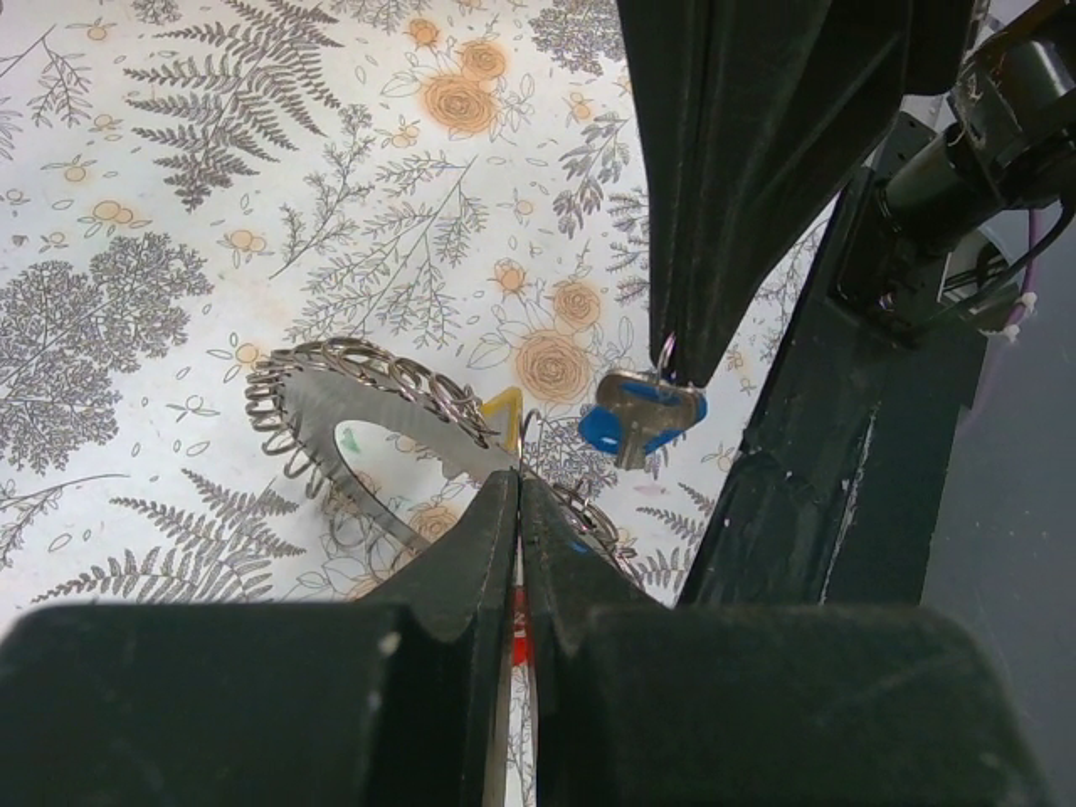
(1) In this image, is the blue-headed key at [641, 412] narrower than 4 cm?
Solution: yep
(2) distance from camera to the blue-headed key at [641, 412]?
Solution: 15.6 cm
